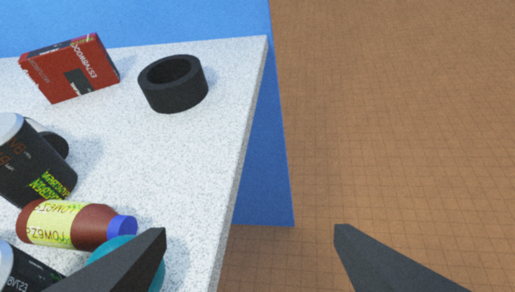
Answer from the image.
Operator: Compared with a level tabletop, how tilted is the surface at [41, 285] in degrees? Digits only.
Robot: 90
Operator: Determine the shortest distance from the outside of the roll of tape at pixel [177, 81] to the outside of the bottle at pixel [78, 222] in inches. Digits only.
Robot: 7.4
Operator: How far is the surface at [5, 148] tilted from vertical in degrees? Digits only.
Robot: 0
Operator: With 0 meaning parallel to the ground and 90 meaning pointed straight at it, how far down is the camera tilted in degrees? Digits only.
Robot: 45
